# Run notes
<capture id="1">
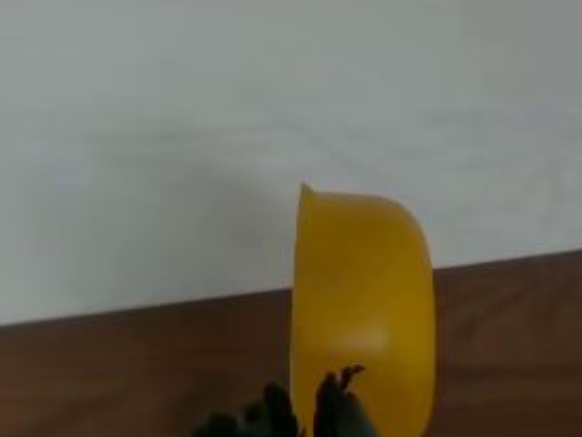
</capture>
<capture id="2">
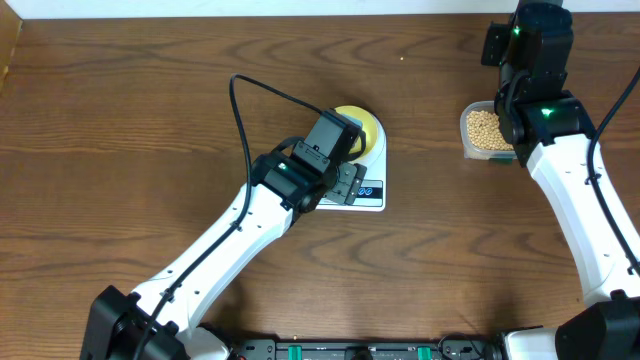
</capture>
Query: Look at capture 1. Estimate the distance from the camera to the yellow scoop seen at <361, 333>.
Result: Around 4.7 inches.
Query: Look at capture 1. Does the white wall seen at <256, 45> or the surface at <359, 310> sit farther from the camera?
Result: The white wall seen at <256, 45>.
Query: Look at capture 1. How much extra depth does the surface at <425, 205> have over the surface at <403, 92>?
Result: Around 3.2 inches.
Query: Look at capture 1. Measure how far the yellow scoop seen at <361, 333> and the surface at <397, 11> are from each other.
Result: Around 11.4 inches.
